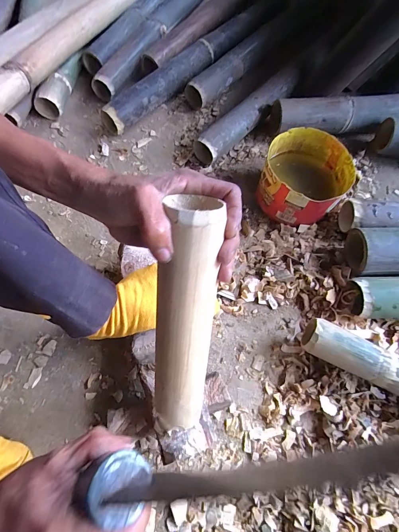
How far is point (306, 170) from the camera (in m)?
0.490
